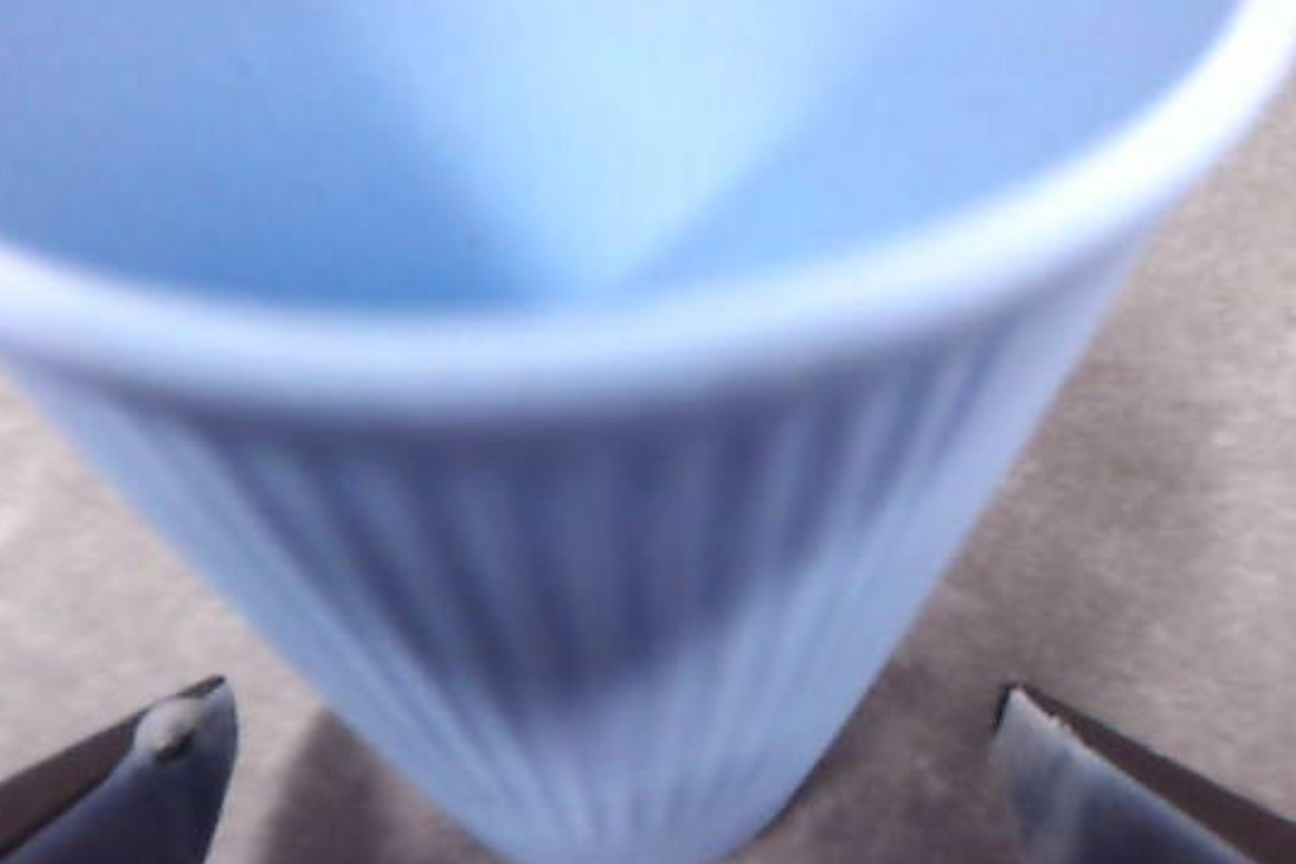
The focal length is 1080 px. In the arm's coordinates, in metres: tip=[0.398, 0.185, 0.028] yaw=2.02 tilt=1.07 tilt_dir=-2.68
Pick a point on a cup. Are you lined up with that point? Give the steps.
Cup: at (775, 184)
Going straight down, the gripper lands at: (618, 749)
Offset right in the picture ≈ 0.014 m
Offset up in the picture ≈ 0.024 m
Picture right, in the arm's axes = (cos(yaw), sin(yaw)) = (cos(2.02), sin(2.02)) = (-0.434, 0.901)
Picture up, in the arm's axes = (-sin(yaw), cos(yaw)) = (-0.901, -0.434)
Move = offset right · picture right + offset up · picture up = 0.014 · (-0.434, 0.901) + 0.024 · (-0.901, -0.434) = (-0.028, 0.002) m
New position = tip + move = (0.398, 0.185) + (-0.028, 0.002) = (0.370, 0.187) m
Distance to move = √((-0.028)² + 0.002²) = 0.028 m
Lined up (within 0.02 m)? 0.028 ≥ 0.02, so no
